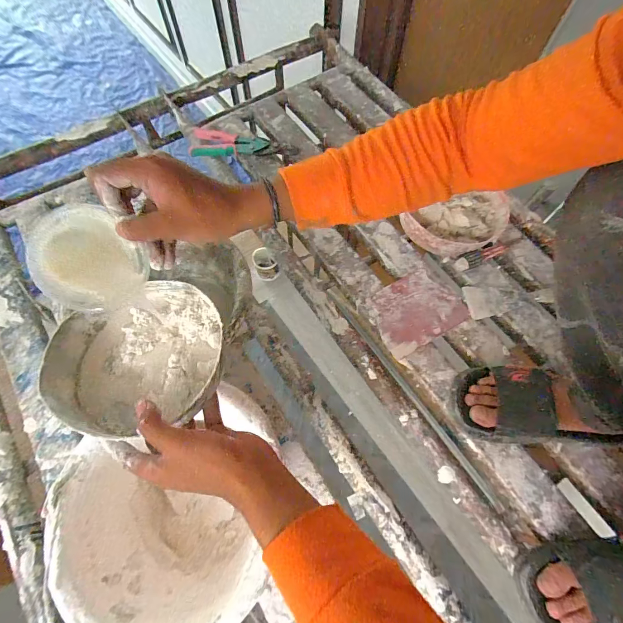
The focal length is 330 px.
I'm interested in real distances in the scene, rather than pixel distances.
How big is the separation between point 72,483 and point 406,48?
52.56 inches

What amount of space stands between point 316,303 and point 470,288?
0.986ft

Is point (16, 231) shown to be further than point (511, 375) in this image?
Yes

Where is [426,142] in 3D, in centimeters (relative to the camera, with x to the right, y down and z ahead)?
(11.0, -16.2, 32.1)

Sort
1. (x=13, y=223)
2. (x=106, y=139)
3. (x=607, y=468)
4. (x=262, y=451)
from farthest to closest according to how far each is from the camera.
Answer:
(x=106, y=139) > (x=13, y=223) > (x=607, y=468) > (x=262, y=451)

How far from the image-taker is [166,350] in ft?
1.164

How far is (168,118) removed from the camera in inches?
35.71

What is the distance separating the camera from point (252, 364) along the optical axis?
0.599 meters

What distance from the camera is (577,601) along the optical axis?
42.9 cm

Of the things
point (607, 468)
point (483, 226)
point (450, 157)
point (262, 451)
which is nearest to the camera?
point (262, 451)

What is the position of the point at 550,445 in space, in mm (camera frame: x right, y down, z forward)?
(383, 215, 535)

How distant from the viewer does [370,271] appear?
654 millimetres

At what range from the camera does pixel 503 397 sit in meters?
0.520

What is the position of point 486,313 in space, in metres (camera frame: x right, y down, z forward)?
(0.323, 0.003, 0.615)

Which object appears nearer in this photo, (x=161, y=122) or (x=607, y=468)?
(x=607, y=468)

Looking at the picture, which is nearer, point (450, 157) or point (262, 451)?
point (262, 451)

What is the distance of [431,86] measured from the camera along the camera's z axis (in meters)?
1.087

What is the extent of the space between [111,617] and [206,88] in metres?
1.104

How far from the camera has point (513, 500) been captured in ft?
1.652

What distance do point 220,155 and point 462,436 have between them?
2.481ft

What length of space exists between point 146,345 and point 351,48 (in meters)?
1.231

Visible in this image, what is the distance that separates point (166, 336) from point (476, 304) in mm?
534

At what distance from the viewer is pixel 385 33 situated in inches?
40.15
